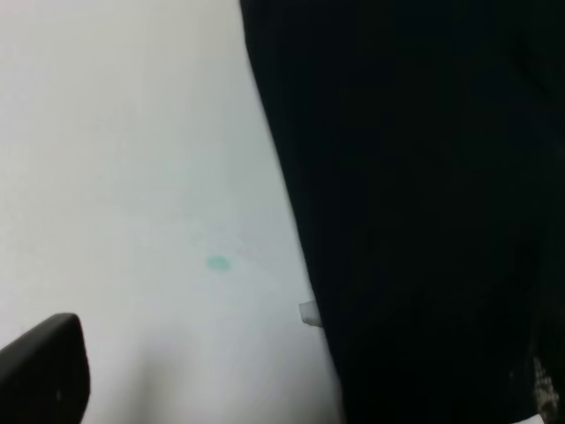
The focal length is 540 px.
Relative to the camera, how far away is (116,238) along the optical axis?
7.74 inches

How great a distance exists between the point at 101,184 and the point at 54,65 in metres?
0.05

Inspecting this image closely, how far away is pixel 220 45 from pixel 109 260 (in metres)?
0.10

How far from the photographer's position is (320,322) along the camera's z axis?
0.726ft

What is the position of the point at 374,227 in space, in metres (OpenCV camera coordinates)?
(0.039, 0.008, 0.226)

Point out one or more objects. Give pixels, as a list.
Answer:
- shirt [425,203]

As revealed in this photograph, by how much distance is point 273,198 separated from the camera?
0.22 m

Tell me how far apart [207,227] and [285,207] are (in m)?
0.03

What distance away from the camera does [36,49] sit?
0.20m

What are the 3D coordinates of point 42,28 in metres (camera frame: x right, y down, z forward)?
(-0.086, -0.065, 0.196)

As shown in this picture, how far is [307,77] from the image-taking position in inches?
9.03

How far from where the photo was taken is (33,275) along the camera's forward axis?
18.5 cm

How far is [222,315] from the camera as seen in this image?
0.679ft

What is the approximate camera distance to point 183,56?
0.21m

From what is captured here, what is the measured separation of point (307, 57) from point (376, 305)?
0.11 m
